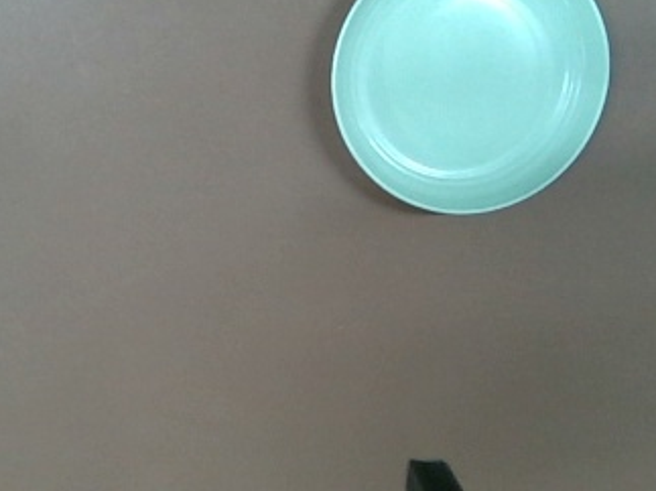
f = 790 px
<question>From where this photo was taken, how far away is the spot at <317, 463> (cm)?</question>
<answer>approx. 66.9 cm</answer>
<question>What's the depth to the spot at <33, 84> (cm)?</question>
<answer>approx. 55.8 cm</answer>
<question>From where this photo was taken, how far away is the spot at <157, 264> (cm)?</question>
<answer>approx. 60.7 cm</answer>
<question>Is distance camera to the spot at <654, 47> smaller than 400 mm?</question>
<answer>no</answer>
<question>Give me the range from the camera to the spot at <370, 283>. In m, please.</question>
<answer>approx. 0.631 m</answer>
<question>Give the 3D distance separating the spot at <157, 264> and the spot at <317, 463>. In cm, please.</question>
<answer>approx. 21.6 cm</answer>
